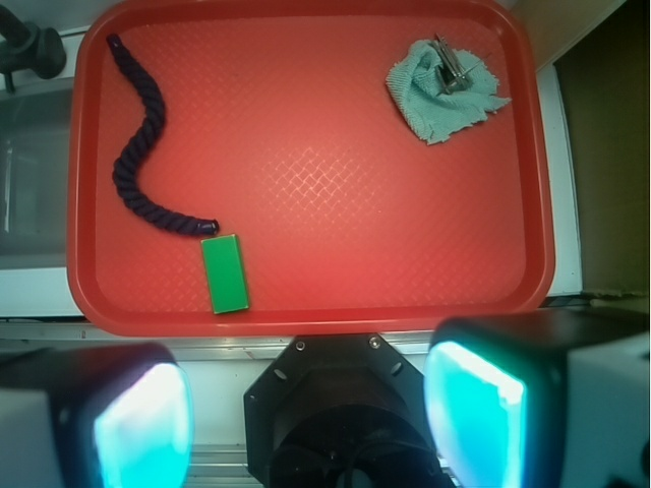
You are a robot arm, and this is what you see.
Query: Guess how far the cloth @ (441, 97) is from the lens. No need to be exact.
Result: Around 0.28 m.
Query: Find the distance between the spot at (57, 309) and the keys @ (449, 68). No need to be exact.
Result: The distance is about 0.40 m.
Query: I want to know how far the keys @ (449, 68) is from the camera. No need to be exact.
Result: Close to 0.28 m.
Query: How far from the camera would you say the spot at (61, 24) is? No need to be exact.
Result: Around 0.29 m.
